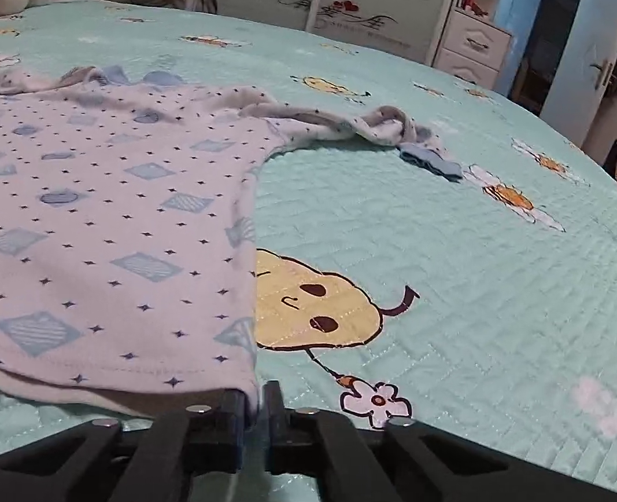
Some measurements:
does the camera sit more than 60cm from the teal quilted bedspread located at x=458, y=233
no
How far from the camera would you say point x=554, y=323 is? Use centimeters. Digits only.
27.7
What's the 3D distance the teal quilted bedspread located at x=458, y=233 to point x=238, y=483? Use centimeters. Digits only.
28.7
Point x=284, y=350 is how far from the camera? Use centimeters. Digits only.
19.0
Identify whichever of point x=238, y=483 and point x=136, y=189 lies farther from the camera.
point x=136, y=189
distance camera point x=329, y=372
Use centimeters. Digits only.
18.7
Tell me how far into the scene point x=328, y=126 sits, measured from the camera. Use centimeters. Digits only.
43.1
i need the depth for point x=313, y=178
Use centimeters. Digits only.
35.4
